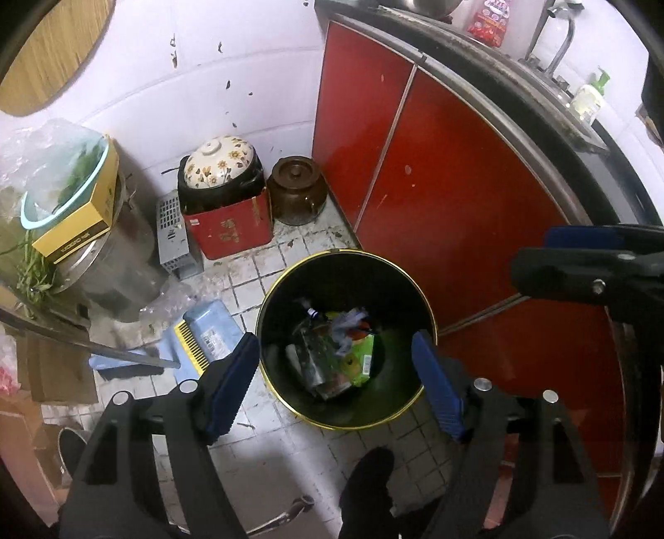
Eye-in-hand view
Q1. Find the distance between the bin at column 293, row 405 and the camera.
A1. ~0.273 m

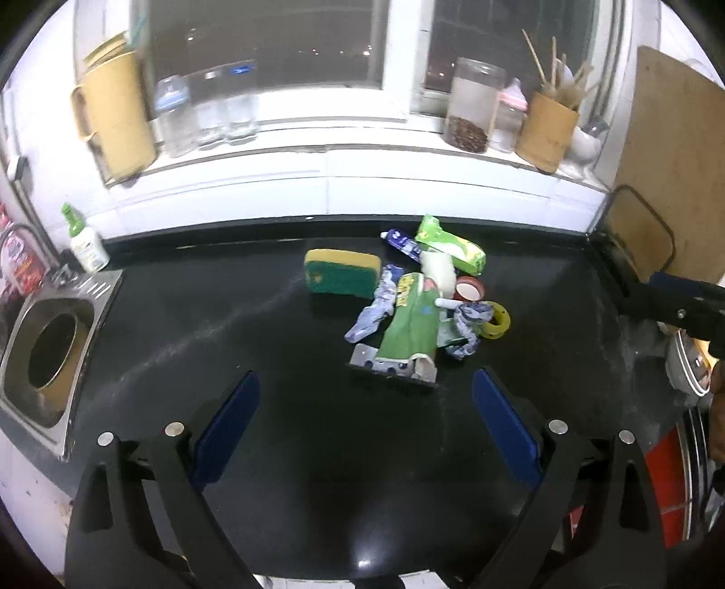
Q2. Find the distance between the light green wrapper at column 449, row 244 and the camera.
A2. ~0.436 m

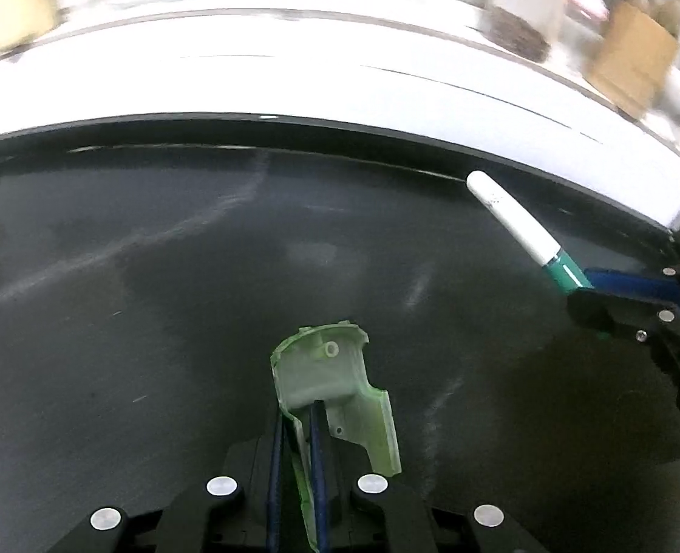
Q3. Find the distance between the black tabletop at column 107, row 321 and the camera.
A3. ~0.255 m

